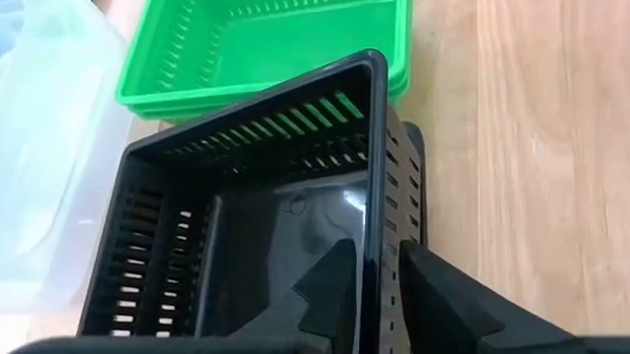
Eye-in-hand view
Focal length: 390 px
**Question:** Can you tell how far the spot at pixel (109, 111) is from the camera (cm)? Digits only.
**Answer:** 24.9

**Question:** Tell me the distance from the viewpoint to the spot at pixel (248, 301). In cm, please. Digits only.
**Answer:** 18.7

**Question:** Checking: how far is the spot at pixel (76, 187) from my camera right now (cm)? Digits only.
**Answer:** 22.7

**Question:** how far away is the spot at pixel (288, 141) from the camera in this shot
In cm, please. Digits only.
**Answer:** 17.3

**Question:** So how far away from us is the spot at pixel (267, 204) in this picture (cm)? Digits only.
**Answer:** 20.1

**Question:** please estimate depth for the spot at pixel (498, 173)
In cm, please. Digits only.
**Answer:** 19.5

